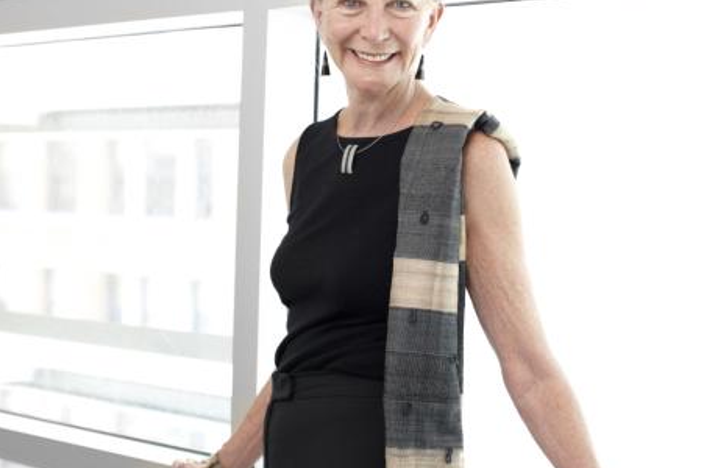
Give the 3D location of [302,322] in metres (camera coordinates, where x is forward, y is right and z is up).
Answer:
(1.60, -0.07, -0.12)

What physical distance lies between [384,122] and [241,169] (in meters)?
0.45

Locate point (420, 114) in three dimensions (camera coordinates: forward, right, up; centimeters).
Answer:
(155, 9, 16)

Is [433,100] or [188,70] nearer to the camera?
[433,100]

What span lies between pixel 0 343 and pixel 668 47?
177cm

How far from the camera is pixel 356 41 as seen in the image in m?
1.54

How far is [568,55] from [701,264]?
38cm

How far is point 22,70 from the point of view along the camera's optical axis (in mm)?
2695

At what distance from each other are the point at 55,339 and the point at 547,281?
1.29m

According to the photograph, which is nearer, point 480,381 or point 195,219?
point 480,381

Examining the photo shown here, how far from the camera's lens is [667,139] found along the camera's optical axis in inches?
64.0

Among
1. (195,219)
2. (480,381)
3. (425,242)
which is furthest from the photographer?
(195,219)

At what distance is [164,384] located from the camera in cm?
233

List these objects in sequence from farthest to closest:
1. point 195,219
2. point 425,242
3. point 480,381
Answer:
point 195,219 > point 480,381 > point 425,242

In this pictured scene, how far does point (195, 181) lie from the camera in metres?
2.29

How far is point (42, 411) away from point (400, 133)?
1.41 meters

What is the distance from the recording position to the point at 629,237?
167 centimetres

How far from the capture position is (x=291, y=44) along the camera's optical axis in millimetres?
1991

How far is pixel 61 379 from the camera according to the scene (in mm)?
2592

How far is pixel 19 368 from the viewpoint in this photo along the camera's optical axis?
8.87 feet

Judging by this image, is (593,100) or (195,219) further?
(195,219)

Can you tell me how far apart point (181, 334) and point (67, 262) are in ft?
1.37

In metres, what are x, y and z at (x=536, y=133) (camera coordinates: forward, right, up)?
(1.77, 0.28, 0.15)
